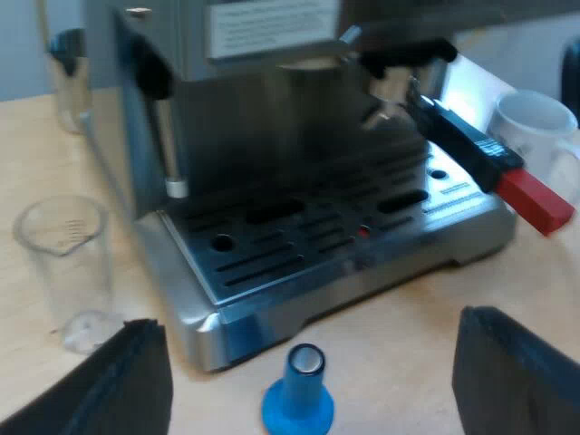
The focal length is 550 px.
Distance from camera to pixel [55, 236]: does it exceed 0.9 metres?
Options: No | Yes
No
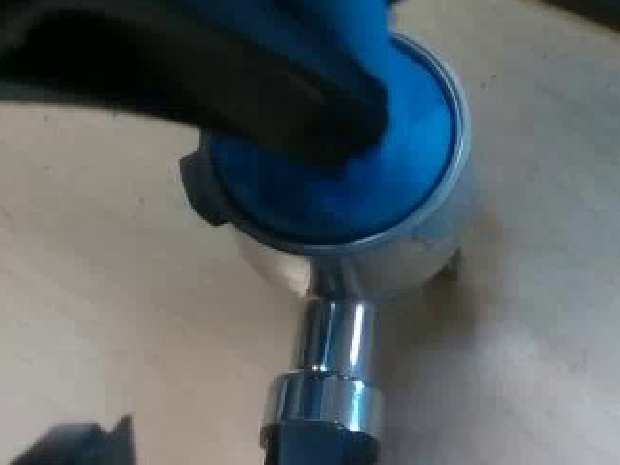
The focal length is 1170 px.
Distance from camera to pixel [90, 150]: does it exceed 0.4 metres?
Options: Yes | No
No
